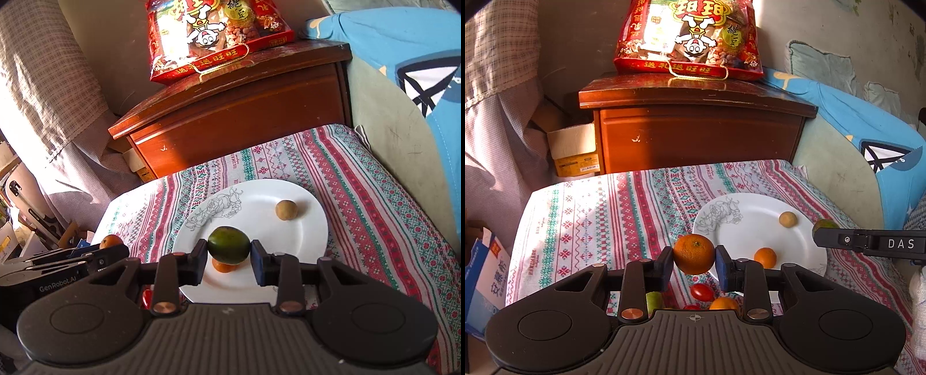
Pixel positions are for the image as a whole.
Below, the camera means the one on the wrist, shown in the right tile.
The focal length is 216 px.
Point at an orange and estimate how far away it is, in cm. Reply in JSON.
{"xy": [693, 254], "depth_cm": 13.8}
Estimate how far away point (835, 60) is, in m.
0.65
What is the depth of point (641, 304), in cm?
6.6
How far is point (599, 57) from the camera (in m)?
0.55
